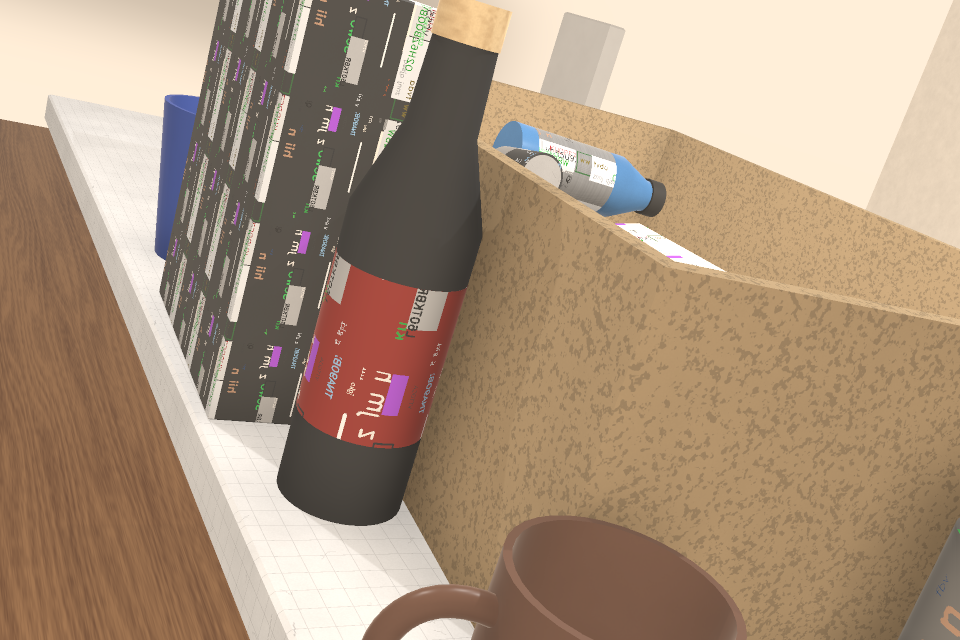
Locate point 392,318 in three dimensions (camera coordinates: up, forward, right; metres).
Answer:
(0.001, 0.416, -0.037)

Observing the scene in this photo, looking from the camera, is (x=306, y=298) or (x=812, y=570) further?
(x=306, y=298)

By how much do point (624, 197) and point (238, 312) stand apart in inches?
15.56

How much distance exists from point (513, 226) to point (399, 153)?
0.184 feet

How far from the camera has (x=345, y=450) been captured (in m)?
0.434

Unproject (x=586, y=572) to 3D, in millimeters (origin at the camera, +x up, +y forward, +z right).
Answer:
(-89, 349, 37)

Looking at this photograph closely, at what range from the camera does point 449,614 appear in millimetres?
294

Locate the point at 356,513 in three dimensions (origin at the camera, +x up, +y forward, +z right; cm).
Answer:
(-8.7, 44.6, -5.5)

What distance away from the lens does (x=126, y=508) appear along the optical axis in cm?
194.0

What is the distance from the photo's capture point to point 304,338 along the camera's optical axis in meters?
0.506

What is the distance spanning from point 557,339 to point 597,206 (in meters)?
0.434

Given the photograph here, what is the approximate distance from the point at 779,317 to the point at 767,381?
0.025m

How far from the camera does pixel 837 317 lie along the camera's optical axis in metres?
0.357

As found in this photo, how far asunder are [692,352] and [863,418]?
9.1cm

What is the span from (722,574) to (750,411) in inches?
2.83

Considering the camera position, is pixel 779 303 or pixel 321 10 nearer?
pixel 779 303

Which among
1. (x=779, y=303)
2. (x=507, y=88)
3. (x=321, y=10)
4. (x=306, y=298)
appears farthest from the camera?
(x=507, y=88)

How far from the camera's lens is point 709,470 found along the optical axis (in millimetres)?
363

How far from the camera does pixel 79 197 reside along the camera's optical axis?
0.866m

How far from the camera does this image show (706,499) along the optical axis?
1.208 ft

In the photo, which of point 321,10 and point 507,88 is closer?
point 321,10

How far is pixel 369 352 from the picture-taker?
42.1cm

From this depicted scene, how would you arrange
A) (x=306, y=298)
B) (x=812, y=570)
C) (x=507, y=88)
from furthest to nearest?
(x=507, y=88), (x=306, y=298), (x=812, y=570)
